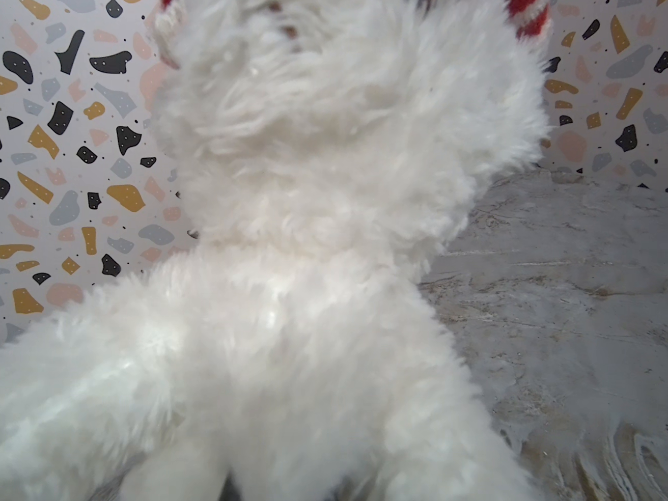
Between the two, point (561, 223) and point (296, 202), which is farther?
point (561, 223)

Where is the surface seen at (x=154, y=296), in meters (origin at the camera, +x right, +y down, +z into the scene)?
(-0.054, 0.013, 0.095)

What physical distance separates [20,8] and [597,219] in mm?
882

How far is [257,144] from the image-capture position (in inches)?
3.57

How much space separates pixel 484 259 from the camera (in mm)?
550

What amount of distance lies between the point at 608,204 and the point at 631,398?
37.1 centimetres

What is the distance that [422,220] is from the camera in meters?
0.108

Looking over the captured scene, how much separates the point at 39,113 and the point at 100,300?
21.99 inches

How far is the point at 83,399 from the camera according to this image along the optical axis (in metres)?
0.077

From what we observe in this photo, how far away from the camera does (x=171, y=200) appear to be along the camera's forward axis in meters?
0.585

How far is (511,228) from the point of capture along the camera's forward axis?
60.8 centimetres

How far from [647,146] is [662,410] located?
52.6 cm

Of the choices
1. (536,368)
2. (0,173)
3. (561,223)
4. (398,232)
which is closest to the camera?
(398,232)

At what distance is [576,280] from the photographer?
0.487 metres

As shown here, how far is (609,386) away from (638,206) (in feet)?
1.192

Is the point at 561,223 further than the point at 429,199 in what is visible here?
Yes

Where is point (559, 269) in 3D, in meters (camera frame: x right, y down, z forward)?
(0.287, 0.023, 0.509)

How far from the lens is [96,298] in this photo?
0.093 m

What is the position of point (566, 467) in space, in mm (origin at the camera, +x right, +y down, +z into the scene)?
(179, 159, 310)

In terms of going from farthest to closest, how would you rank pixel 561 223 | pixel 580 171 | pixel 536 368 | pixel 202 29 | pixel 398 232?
pixel 580 171 → pixel 561 223 → pixel 536 368 → pixel 398 232 → pixel 202 29

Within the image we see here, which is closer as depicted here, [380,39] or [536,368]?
[380,39]

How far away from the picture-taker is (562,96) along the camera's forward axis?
780mm

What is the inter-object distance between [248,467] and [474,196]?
95 mm
